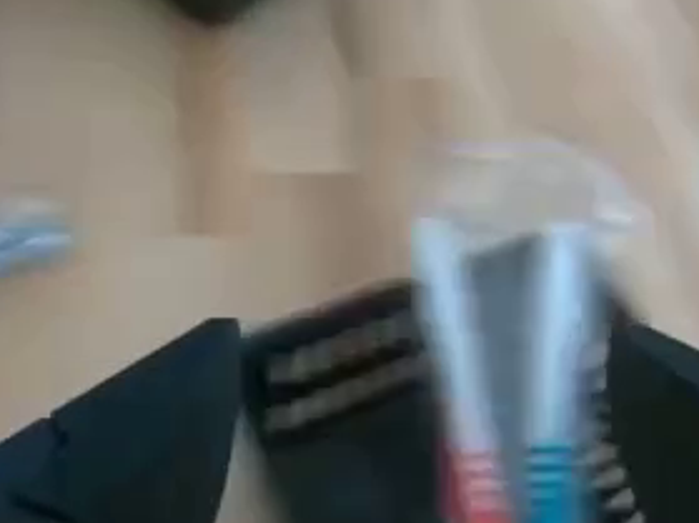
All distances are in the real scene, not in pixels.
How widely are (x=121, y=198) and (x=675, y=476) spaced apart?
226mm

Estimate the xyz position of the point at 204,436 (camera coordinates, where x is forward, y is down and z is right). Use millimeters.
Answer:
(91, 19, -16)

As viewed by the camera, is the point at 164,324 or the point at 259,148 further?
the point at 259,148

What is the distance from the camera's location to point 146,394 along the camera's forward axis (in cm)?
8.2

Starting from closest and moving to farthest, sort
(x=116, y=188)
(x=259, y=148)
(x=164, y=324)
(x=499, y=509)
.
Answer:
(x=499, y=509), (x=164, y=324), (x=116, y=188), (x=259, y=148)

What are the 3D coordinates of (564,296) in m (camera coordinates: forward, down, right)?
(0.215, 0.009, 0.057)

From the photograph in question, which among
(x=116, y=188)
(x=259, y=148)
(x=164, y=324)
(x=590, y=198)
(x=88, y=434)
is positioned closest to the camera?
(x=88, y=434)

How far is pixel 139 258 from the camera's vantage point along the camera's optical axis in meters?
0.267

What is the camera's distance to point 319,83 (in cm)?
32.4

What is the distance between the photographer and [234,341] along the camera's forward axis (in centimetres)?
10.4

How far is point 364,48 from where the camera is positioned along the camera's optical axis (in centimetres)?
33.9

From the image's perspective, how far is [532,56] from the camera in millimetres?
353

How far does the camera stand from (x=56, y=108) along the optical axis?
294 millimetres

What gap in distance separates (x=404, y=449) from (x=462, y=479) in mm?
55

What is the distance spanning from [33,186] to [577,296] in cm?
18.1

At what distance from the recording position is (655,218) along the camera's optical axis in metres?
0.314

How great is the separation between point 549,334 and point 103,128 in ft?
0.576

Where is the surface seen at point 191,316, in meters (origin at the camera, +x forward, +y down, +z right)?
(0.259, 0.017, -0.050)

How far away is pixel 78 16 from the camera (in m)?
0.321

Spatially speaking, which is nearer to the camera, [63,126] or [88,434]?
[88,434]

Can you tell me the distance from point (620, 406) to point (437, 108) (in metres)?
0.239

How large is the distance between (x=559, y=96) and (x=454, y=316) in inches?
6.84

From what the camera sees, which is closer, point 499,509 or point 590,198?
point 499,509
